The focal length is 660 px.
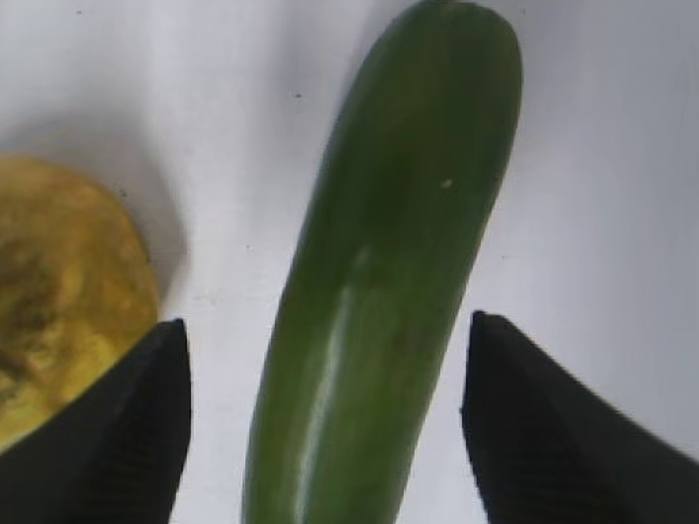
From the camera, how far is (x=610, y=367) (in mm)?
188

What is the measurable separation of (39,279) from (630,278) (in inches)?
5.77

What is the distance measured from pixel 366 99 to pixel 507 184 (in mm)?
54

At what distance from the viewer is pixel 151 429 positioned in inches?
3.74

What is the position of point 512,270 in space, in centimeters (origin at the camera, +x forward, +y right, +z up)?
(18.4, 4.5, -0.2)

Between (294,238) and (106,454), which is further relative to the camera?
(294,238)

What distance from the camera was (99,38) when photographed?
0.592 ft

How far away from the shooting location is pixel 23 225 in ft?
0.478

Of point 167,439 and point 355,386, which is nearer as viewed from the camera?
point 167,439

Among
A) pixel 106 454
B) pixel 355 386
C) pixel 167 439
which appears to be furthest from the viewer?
pixel 355 386

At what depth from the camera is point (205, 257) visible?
0.194 meters

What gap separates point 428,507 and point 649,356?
0.078m

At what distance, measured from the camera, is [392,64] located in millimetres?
142

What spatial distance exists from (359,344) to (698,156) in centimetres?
10.0

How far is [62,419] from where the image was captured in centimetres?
8.4

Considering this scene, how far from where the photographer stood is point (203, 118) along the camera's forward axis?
0.600 ft

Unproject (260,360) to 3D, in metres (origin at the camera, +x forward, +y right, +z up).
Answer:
(0.200, -0.027, -0.029)

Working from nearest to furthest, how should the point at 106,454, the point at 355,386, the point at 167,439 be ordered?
the point at 106,454 → the point at 167,439 → the point at 355,386

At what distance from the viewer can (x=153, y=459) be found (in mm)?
97

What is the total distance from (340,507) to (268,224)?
7.6 cm

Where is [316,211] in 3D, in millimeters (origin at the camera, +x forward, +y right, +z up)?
(152, -8, 12)

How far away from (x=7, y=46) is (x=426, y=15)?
0.398 ft

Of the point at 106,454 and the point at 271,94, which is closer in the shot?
the point at 106,454
